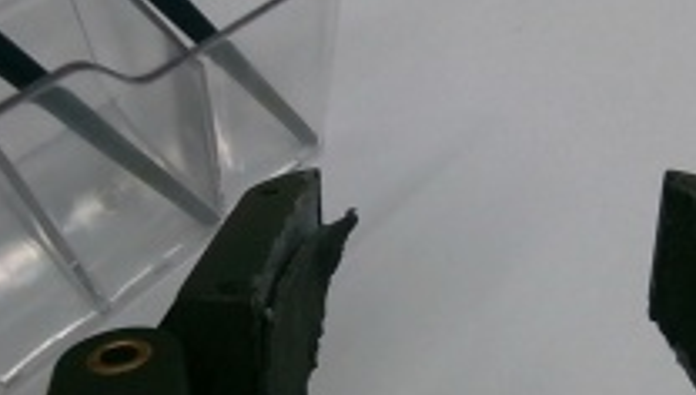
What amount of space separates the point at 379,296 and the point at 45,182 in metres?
0.106

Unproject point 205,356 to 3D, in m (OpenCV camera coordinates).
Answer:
(-0.014, 0.016, 0.074)

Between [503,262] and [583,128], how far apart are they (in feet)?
0.203

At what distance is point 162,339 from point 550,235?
18.1cm

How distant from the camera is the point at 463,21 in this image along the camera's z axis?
269 mm

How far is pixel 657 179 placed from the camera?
0.245 metres

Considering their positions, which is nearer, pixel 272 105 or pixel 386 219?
pixel 272 105

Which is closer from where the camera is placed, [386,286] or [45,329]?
[45,329]

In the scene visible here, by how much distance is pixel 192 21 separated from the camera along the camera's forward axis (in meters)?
0.184

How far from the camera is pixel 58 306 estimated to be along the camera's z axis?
0.192 m

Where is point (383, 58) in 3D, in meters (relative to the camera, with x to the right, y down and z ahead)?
(0.013, -0.050, 0.259)

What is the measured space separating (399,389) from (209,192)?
0.077 meters

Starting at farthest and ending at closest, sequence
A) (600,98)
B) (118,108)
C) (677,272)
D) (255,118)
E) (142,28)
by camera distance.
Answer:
(600,98) → (255,118) → (142,28) → (118,108) → (677,272)

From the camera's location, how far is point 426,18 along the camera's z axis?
0.268 metres

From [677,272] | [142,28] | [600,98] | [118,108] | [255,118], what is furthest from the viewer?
[600,98]

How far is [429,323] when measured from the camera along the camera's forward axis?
8.55 inches

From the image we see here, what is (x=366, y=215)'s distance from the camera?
231mm

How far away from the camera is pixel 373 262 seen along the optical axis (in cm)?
22.4

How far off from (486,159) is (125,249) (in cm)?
11.8

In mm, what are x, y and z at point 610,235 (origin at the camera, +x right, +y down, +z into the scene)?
(87, 13, 234)

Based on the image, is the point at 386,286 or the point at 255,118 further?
the point at 386,286

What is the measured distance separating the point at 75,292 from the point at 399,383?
0.090m

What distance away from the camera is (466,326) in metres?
0.217
